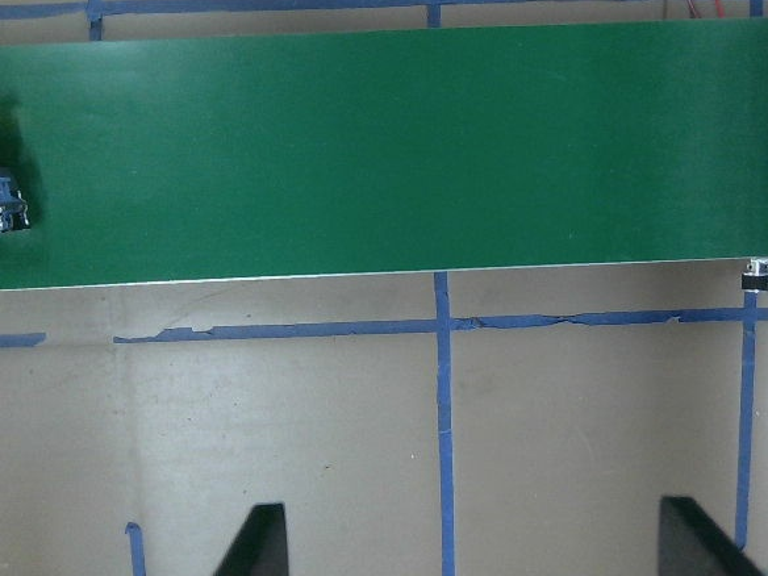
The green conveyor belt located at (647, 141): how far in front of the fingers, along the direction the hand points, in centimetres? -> 24.4 centimetres along the approach axis.
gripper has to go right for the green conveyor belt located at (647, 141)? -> yes
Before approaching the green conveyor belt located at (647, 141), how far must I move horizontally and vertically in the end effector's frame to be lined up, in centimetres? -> The gripper should go 13.0 centimetres to the right and 12.7 centimetres up.
